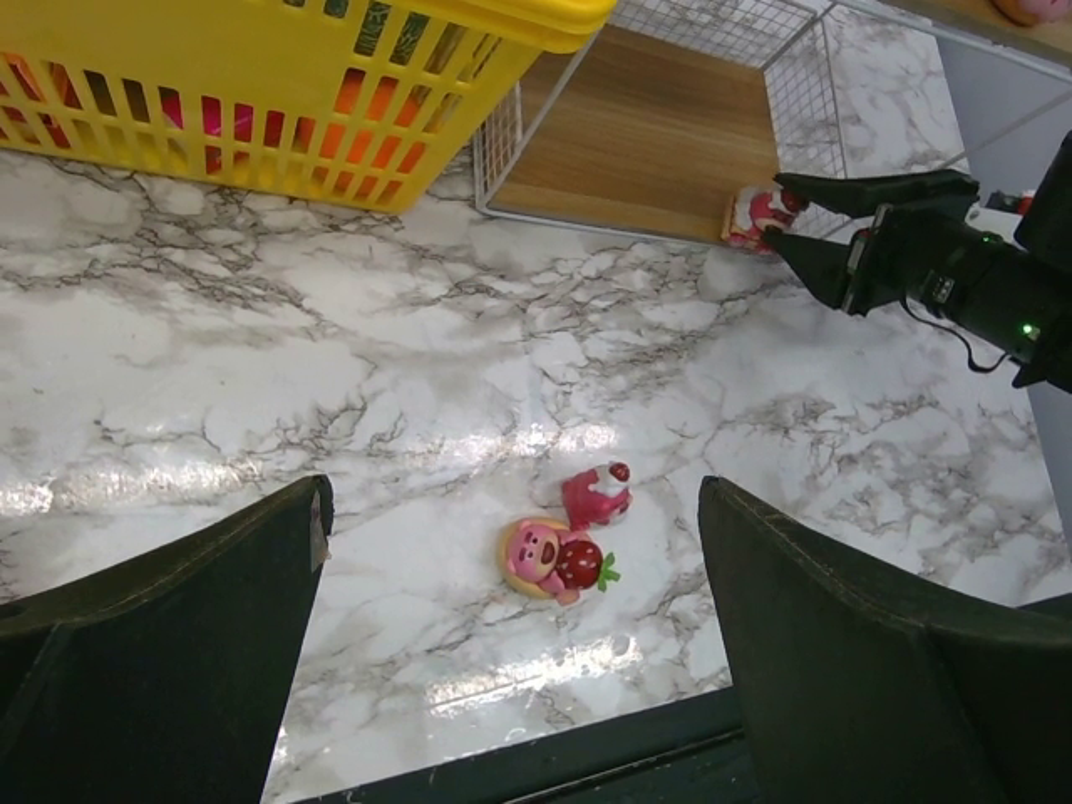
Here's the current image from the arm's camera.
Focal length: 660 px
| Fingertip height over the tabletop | 11 inches. |
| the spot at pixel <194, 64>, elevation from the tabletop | 5 inches. |
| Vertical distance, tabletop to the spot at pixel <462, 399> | 0 inches. |
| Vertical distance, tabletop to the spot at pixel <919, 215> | 6 inches. |
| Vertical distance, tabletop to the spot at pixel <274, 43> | 6 inches. |
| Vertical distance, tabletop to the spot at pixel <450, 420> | 0 inches. |
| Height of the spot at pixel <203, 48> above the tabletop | 6 inches. |
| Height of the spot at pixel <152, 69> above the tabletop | 5 inches. |
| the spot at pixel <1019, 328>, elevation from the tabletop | 8 inches. |
